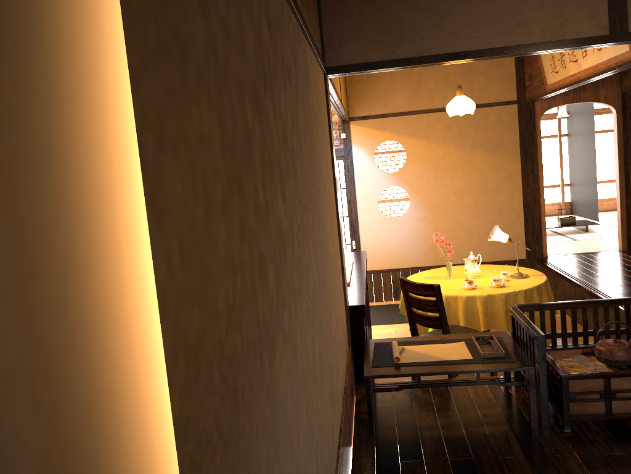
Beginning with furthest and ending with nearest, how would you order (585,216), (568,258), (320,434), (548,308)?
(585,216)
(568,258)
(548,308)
(320,434)

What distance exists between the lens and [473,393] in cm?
332

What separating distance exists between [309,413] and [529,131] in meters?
6.34

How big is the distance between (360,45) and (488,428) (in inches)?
90.1

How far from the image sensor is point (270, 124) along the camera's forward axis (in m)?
1.29

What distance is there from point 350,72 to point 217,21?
8.32 feet

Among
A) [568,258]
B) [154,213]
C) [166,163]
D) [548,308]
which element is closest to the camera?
[154,213]

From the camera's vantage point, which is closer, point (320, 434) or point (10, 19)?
point (10, 19)

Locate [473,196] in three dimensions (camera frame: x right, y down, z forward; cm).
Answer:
(207, -32, 714)

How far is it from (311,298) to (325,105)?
1641mm

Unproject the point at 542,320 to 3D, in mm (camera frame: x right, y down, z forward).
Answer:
(1386, 602, 3334)

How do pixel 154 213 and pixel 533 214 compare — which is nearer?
pixel 154 213

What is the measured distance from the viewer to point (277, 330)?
116cm

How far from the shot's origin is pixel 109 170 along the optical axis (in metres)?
0.61

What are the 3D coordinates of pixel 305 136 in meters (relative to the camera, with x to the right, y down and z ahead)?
(-0.04, -0.31, 2.02)

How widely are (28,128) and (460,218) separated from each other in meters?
7.05

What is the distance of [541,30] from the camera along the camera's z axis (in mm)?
3196

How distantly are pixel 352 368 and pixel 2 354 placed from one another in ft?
10.4

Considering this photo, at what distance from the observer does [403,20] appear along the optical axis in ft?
10.7

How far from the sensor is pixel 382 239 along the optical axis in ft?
24.0

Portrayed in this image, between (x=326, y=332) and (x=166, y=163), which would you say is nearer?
(x=166, y=163)

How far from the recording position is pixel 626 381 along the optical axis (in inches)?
108

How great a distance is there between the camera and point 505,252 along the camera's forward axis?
283 inches
